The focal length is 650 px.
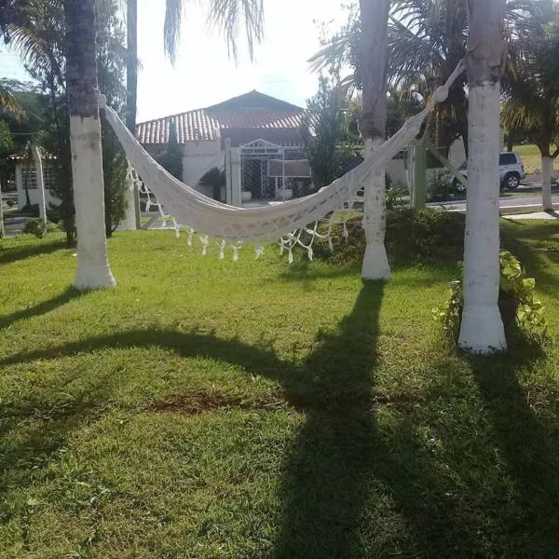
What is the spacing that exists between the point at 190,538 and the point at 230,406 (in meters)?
1.06

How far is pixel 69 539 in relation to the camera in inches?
89.8

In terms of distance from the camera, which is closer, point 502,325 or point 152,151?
point 502,325

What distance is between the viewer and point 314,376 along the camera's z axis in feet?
11.9

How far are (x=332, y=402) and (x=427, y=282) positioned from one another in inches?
116

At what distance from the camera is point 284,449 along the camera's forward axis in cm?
286

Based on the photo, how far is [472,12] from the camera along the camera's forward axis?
11.9 ft

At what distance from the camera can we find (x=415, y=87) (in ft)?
40.4

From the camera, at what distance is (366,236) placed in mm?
5973

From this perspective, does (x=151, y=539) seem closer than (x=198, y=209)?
Yes

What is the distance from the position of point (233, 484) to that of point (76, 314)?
2837 millimetres

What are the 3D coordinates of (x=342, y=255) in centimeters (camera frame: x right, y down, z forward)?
(71, -27, 735)

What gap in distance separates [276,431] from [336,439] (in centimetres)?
28

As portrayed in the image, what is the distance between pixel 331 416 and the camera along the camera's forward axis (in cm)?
316

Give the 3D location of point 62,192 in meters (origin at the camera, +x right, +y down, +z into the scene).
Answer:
(-3.38, -1.36, 10.20)

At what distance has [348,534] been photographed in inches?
90.2

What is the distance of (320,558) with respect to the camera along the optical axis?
2174mm

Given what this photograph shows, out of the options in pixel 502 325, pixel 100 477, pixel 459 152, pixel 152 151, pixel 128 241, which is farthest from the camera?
pixel 459 152

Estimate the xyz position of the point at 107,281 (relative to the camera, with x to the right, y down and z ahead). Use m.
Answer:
(-1.58, 0.02, 6.00)

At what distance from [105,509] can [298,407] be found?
114 cm

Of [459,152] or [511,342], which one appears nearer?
[511,342]

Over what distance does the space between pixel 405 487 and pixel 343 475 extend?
0.25 meters

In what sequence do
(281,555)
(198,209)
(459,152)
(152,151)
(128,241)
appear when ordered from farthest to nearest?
1. (459,152)
2. (152,151)
3. (128,241)
4. (198,209)
5. (281,555)
